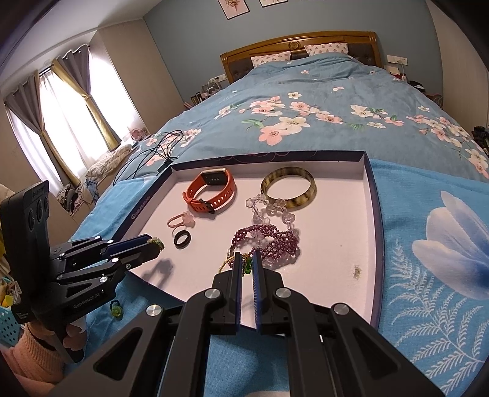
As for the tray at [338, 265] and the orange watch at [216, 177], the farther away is the orange watch.
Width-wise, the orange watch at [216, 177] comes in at 66 millimetres.
